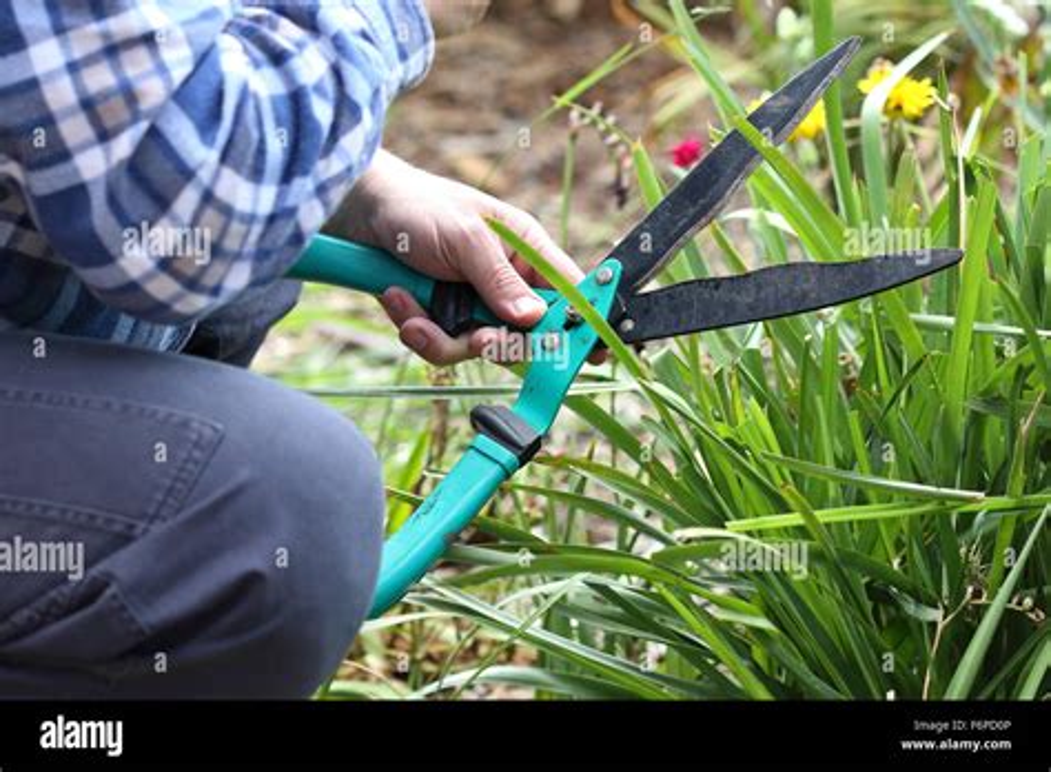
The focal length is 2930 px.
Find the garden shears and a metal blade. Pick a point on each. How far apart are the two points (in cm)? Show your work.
Garden shears: at (610, 305), depth ≈ 170.3 cm
Metal blade: at (772, 293), depth ≈ 167.8 cm
Difference across the image ≈ 9.2 cm
Depth difference = 170.3 - 167.8 = 2.5 cm
Straight-line distance = √(difference across the image² + depth difference²) = √(9.2² + 2.5²) = 9.5 cm
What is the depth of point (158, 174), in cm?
142.6
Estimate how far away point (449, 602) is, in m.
1.805
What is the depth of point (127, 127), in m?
1.412
